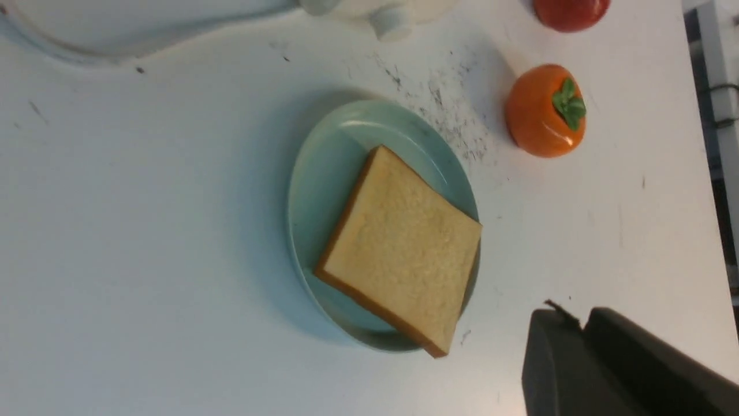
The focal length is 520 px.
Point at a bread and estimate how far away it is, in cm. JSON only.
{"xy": [396, 260], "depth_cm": 36.7}
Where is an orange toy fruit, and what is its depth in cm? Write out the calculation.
Position in the image: (545, 104)
Endpoints: (532, 69), (557, 156)
Apparent size = sqrt((557 - 532)^2 + (156 - 69)^2) = 91 px
Physical size ≈ 8.4 cm
Depth = focal length * physical size / apparent size = 520 * 8.4 / 91 = 48.0 cm
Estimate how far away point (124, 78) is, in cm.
29.6
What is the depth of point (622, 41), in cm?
73.1
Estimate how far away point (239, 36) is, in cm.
34.7
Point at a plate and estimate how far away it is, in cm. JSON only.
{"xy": [365, 125], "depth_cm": 39.7}
